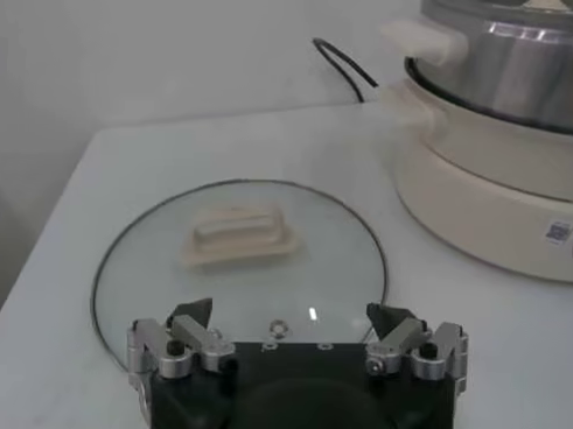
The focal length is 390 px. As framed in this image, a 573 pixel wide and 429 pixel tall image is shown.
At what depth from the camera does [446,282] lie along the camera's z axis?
1.208 feet

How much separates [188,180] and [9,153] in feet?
1.163

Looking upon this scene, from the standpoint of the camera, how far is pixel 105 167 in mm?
531

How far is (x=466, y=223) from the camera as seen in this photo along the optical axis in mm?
371

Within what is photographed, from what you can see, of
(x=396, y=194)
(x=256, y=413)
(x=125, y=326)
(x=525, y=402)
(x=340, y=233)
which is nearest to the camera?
(x=256, y=413)

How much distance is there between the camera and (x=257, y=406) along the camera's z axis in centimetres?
12.4

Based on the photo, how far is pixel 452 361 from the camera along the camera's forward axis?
157 mm

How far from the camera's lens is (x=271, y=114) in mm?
650

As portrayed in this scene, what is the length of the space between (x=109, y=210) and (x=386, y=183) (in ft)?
1.138

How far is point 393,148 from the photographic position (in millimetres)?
565

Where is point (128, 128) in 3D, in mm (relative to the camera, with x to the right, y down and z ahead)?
(-259, -140, 618)

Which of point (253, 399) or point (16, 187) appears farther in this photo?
point (16, 187)

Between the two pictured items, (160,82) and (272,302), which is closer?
(272,302)

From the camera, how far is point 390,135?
59.5 centimetres

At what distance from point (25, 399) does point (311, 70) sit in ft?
1.863

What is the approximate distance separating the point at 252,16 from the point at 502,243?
1.489 ft

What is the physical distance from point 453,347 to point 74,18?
0.613 meters

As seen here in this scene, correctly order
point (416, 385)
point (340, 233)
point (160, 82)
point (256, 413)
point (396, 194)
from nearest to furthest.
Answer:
point (256, 413) < point (416, 385) < point (340, 233) < point (396, 194) < point (160, 82)

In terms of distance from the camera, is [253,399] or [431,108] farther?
[431,108]

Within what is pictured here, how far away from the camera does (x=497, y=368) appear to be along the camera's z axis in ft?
0.984

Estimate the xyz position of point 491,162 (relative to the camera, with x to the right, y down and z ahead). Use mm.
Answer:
(173, -44, 329)

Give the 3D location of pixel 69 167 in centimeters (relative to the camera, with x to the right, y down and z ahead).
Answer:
(-37.7, -8.2, 64.7)

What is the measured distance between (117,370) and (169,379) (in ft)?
0.620
